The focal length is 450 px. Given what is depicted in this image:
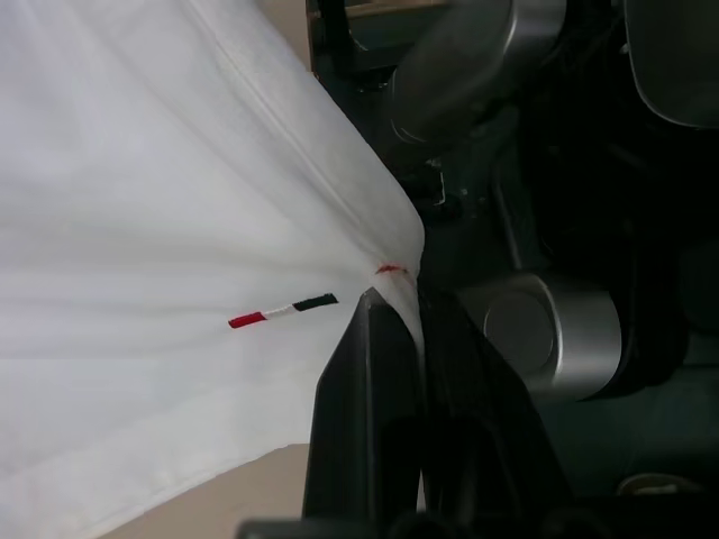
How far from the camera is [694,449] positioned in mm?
819

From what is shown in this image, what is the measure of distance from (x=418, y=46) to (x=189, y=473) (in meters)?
0.39

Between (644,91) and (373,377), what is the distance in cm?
24.0

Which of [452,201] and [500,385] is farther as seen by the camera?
[452,201]

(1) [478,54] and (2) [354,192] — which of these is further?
(1) [478,54]

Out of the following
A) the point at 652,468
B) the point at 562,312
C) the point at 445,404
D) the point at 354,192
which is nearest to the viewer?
the point at 445,404

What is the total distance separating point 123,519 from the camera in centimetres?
16.4

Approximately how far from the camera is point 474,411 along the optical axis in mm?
61

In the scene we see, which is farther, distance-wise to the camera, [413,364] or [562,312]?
[562,312]

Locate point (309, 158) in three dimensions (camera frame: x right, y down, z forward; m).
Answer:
(-0.010, -0.023, 0.093)

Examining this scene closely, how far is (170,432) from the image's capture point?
15.8cm

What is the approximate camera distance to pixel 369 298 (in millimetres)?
82

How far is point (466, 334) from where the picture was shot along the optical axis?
0.07m

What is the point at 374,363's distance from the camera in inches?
2.64

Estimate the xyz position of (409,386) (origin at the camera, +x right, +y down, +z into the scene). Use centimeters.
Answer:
(0.8, 1.7, 6.6)

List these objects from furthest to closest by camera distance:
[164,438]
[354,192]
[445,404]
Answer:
[164,438]
[354,192]
[445,404]

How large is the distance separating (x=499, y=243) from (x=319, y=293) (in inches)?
32.10

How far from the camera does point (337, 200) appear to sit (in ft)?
0.30

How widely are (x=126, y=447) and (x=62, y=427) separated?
28mm

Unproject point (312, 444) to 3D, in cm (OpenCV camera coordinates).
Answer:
(-0.6, 2.4, 6.2)

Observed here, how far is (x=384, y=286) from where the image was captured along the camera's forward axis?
0.273 feet

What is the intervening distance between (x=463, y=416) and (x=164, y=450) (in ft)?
0.45

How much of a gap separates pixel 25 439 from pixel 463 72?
35.1cm
